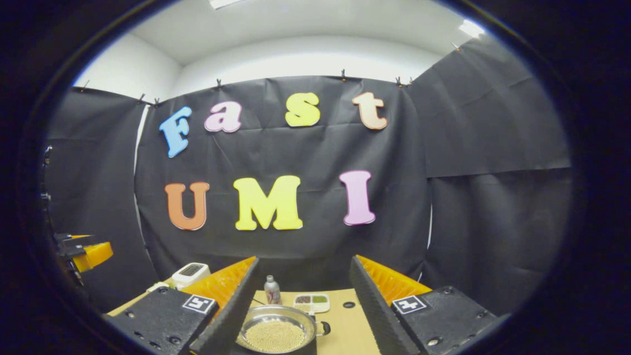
[INFO] the small bottle @ 272,291 depth value: 21.7 inches
[INFO] estimated depth of the spot at pixel 238,73: 42.1 inches
[INFO] the spot at pixel 408,174 observed depth: 33.7 inches
[INFO] measured depth of the spot at pixel 152,224: 29.1 inches
[INFO] the spot at pixel 392,72 observed depth: 43.2 inches
